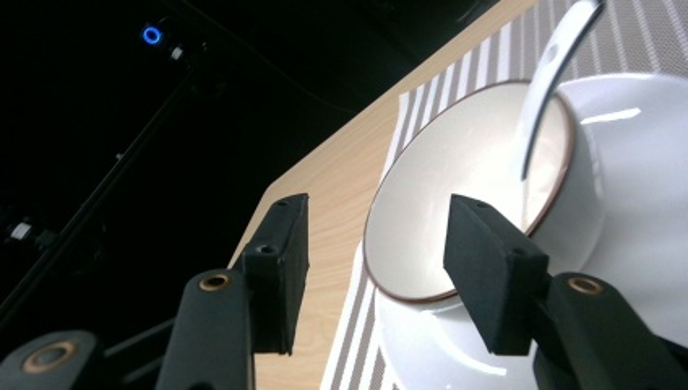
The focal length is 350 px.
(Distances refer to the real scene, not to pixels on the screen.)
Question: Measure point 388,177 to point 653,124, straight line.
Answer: The distance is about 12.9 centimeters.

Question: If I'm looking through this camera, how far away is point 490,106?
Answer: 17.6 centimeters or so.

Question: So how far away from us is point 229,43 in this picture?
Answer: 142.1 centimeters, roughly.

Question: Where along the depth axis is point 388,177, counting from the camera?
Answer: Approximately 21.4 centimeters.

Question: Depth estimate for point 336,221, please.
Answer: Close to 42.0 centimeters.

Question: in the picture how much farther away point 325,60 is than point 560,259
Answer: 140.7 centimeters more distance.

